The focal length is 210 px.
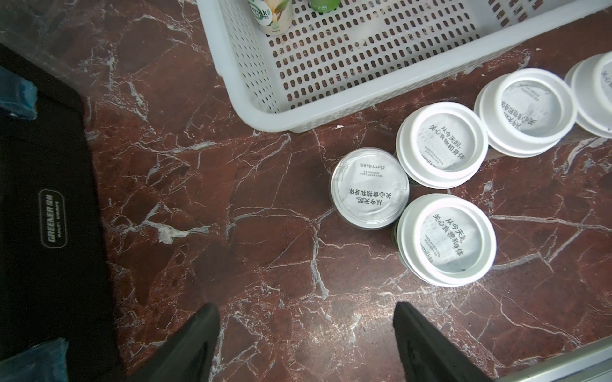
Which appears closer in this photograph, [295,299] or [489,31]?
[295,299]

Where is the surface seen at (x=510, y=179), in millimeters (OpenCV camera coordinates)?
(236, -12, 247)

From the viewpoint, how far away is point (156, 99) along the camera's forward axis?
299 mm

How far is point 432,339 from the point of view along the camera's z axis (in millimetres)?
71

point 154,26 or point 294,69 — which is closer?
point 294,69

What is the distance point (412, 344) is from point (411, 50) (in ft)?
1.018

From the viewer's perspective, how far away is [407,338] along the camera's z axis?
0.084m

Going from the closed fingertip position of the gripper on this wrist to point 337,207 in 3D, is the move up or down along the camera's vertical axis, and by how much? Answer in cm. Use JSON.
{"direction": "up", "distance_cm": 3.5}

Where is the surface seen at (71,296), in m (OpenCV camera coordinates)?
(-0.236, 0.100, 0.216)

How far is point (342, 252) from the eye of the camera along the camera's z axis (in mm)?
249

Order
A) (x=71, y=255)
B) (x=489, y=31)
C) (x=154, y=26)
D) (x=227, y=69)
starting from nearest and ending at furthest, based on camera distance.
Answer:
(x=227, y=69), (x=71, y=255), (x=489, y=31), (x=154, y=26)

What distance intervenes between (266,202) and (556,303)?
1.074ft

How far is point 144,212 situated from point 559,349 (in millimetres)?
485

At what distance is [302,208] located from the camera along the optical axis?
26.0 cm

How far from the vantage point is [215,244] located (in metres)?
0.261

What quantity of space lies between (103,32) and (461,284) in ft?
1.764

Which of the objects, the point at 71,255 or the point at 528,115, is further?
the point at 71,255

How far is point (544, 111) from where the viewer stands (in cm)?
19.0

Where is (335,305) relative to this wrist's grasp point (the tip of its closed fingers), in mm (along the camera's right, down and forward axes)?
(34, 71, 145)

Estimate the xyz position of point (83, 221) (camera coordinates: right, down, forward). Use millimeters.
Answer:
(-261, 34, 252)

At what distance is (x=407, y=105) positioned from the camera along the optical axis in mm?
270

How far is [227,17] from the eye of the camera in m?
0.209

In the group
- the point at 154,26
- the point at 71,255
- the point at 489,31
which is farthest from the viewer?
the point at 154,26

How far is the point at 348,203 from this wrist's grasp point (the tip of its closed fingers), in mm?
120

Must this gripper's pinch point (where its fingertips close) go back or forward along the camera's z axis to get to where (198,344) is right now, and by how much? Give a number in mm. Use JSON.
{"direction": "back", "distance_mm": 17}

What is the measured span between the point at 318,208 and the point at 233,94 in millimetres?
147

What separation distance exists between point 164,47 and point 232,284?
32.5 cm
